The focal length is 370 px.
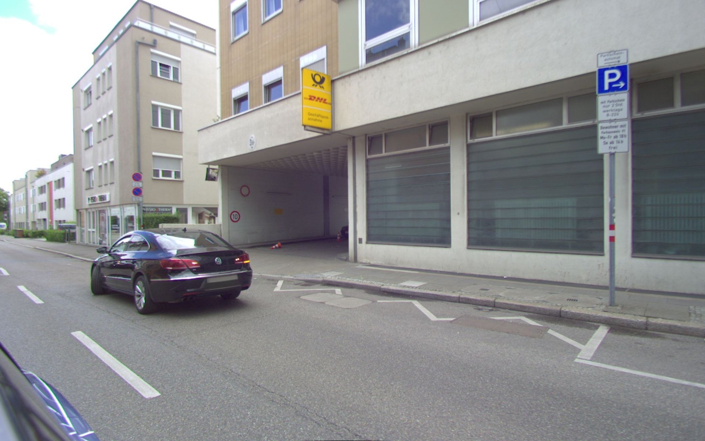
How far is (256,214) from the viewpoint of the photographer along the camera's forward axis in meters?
19.3

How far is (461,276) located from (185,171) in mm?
17979

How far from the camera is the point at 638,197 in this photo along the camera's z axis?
7.09 m

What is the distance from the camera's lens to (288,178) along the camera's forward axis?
2095 centimetres

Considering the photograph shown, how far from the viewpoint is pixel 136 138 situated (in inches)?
769

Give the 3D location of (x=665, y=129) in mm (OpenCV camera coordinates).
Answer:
(5916, -1623, 6797)

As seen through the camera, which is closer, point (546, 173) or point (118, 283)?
point (118, 283)

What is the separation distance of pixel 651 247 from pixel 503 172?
125 inches

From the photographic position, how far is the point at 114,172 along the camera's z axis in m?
21.7

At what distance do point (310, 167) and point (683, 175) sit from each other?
47.1 feet

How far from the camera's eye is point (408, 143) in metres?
10.6

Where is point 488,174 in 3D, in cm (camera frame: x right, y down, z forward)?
(350, -107, 908)

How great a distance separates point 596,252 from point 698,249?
153 cm

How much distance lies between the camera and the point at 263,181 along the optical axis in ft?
64.3

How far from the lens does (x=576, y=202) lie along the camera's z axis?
7.83 meters

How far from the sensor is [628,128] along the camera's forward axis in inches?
225

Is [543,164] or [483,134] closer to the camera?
[543,164]

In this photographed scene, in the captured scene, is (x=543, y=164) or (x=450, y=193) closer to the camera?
(x=543, y=164)

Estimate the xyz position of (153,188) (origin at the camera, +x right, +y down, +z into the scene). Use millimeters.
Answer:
(-10652, -1642, 20161)

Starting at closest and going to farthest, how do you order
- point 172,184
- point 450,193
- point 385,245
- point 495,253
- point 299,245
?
point 495,253
point 450,193
point 385,245
point 299,245
point 172,184

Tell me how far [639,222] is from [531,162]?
2.34 meters

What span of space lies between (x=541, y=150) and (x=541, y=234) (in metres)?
1.86

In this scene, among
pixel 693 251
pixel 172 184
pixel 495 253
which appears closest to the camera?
pixel 693 251
